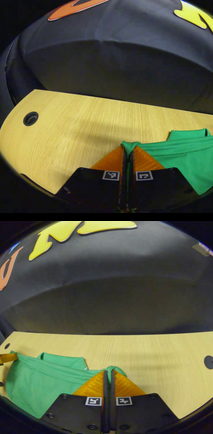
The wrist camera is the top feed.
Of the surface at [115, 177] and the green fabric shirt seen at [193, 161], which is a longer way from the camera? The more distant is the green fabric shirt seen at [193, 161].
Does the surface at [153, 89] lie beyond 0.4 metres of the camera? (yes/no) no
